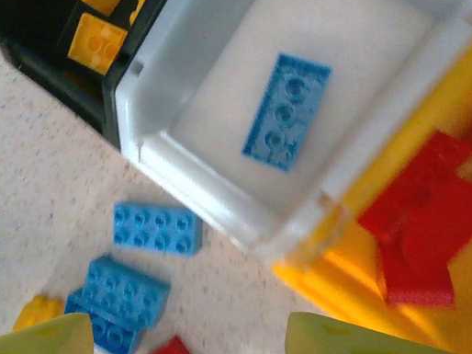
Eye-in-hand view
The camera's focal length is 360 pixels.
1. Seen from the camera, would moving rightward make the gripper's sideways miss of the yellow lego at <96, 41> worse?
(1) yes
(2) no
(1) yes
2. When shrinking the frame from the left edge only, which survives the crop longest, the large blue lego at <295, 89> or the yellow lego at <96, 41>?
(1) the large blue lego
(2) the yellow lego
(1) the large blue lego
